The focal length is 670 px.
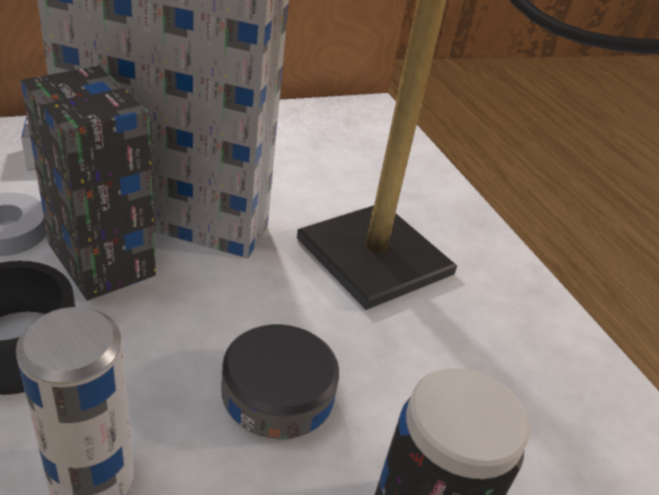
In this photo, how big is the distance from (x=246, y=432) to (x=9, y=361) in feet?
0.561

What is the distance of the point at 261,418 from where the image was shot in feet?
1.488

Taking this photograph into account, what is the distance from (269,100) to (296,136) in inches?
10.39

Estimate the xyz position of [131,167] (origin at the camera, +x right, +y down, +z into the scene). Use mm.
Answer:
(-150, -61, 500)

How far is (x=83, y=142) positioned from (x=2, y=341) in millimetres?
147

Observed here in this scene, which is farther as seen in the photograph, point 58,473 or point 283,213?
point 283,213

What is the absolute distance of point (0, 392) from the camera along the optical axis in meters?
0.463

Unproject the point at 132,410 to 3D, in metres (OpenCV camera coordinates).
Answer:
(-0.141, 0.116, 0.471)

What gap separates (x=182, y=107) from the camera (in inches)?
21.21

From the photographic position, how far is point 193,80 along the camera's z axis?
521 mm

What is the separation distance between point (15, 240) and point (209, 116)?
0.680 ft

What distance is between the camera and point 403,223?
66.7cm

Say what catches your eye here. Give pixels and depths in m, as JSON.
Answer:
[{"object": "jar", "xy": [456, 438], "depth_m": 0.348}, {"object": "can", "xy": [77, 401], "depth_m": 0.336}]

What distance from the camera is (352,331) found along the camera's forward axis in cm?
56.3

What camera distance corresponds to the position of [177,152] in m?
0.567

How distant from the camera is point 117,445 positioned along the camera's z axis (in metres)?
0.380

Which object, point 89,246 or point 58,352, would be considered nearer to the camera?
point 58,352
